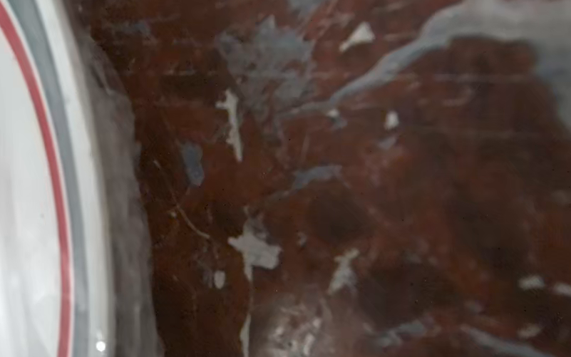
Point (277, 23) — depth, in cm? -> approximately 9.1 cm
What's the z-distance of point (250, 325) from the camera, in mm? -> approximately 100 mm
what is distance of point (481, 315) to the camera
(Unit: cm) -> approximately 8.7 cm
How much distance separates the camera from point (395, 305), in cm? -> approximately 9.0 cm
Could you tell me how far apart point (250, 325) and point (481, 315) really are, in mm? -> approximately 40 mm
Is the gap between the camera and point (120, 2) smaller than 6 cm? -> no
